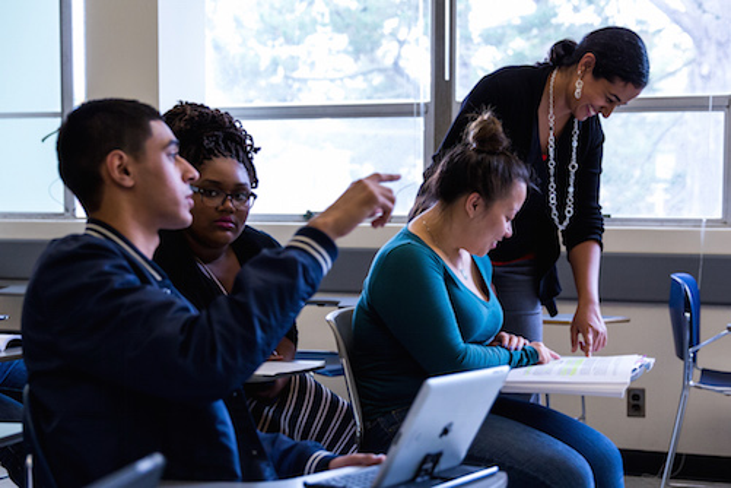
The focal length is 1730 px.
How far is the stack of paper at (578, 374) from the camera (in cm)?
407.4
